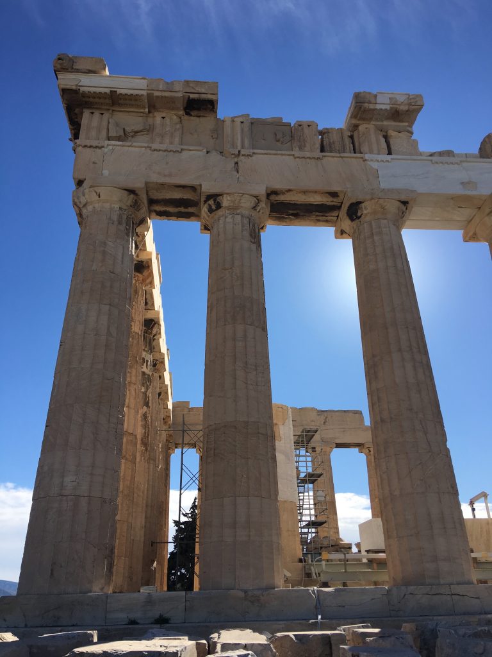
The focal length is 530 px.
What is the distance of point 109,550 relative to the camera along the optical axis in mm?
13781

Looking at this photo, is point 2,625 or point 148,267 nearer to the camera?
point 2,625

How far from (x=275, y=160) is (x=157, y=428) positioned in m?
16.1

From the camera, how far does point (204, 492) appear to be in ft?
49.0

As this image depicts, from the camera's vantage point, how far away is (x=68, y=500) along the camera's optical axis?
13.7m

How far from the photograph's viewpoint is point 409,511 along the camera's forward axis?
15.0m

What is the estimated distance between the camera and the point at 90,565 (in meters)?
13.2

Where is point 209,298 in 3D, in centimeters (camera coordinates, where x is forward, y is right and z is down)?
(1789, -121, -102)

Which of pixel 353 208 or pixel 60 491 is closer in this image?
pixel 60 491

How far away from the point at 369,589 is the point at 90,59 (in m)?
20.4

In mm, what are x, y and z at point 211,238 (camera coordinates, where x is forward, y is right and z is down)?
(19141, -1229, -3205)

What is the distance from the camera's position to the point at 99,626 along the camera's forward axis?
11914mm

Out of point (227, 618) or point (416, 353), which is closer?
point (227, 618)

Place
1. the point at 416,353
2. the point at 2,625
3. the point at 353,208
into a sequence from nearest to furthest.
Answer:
1. the point at 2,625
2. the point at 416,353
3. the point at 353,208

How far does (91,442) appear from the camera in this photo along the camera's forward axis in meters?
14.6

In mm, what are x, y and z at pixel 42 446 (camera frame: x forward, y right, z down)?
(14719, -5610, 3242)

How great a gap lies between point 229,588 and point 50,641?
5838 mm

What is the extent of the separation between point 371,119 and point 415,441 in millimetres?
13544

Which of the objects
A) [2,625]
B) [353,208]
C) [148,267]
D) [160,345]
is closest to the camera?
[2,625]

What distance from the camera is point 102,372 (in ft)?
51.0

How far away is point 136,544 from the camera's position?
76.4 feet

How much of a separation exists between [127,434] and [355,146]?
15339 mm

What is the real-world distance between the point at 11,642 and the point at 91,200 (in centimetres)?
1457
